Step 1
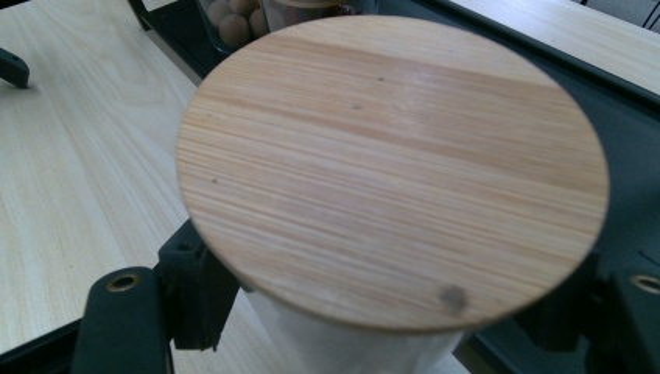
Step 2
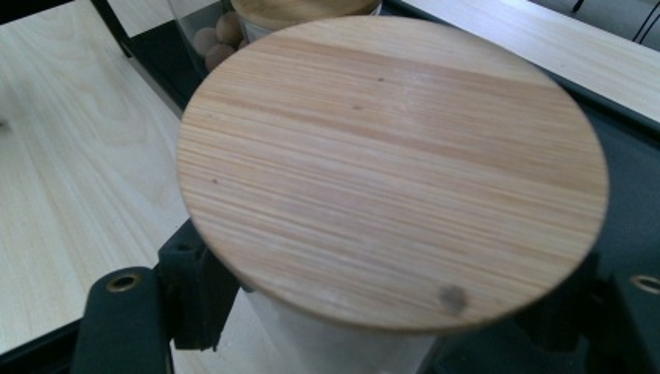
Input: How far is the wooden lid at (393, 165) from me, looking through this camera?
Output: About 2.4 inches
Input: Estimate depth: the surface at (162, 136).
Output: About 8.7 inches
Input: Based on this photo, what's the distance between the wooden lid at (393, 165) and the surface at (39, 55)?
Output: About 13.7 inches
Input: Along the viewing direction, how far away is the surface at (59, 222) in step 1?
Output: About 7.3 inches
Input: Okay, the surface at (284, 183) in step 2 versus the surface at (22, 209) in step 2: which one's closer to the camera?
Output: The surface at (284, 183) in step 2
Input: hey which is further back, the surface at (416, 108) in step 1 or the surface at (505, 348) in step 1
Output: The surface at (505, 348) in step 1
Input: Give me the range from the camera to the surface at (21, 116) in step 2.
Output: About 9.4 inches
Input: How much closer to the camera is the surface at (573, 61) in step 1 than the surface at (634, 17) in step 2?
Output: 44.4 inches
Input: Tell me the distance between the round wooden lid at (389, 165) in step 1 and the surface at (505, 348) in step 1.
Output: About 4.5 inches
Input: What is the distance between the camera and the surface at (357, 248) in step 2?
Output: About 2.1 inches
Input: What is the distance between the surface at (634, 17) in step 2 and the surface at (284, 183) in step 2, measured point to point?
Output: About 74.1 inches
